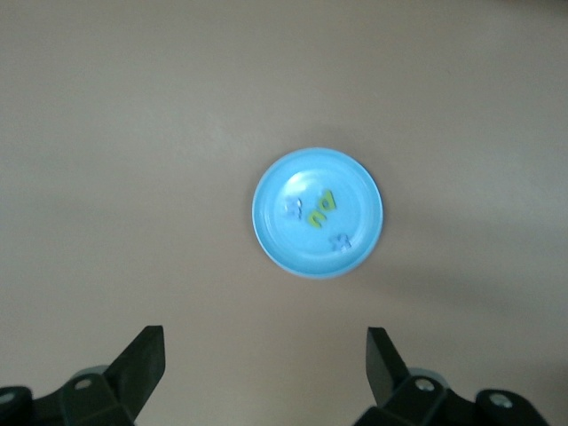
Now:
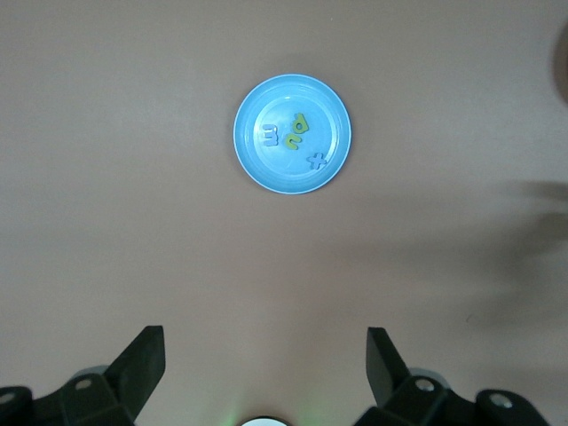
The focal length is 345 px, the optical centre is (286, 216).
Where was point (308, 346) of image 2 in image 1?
out of view
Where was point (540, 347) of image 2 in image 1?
out of view
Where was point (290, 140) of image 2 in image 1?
[313, 217]
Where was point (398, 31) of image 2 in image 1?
[448, 116]
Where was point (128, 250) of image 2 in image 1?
[124, 305]
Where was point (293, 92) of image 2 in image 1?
[323, 167]
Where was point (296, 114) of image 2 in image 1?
[324, 190]
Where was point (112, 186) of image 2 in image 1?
[118, 237]
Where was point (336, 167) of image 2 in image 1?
[361, 254]
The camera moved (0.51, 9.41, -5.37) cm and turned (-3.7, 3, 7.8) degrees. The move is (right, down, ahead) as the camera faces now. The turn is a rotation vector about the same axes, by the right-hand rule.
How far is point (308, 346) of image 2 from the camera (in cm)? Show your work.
Same point in image 1: out of view, so can't triangulate
Depth by eye ~ 68.2 cm
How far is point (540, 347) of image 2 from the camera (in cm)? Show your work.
Same point in image 1: out of view, so can't triangulate
Depth by eye ~ 66.5 cm
